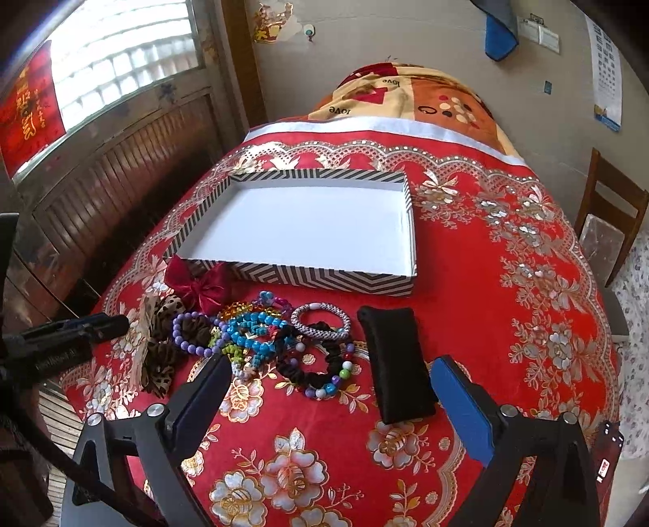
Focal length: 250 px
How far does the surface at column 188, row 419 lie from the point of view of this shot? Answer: Roughly 6.7 cm.
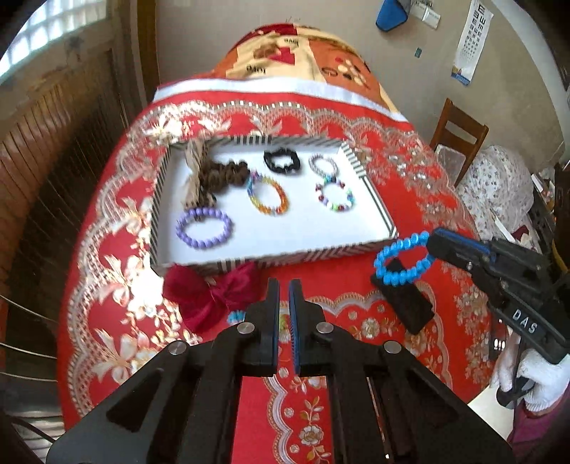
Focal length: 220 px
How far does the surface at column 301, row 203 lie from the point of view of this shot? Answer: Roughly 33.4 cm.
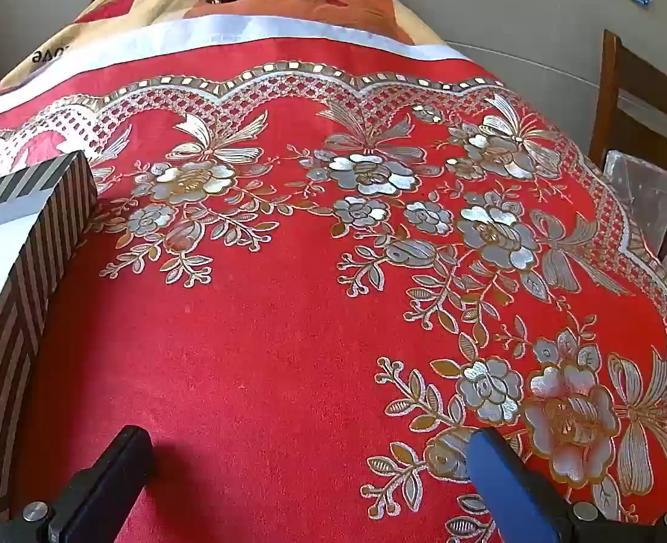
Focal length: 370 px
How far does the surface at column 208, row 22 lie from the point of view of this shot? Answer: Roughly 28.3 cm.
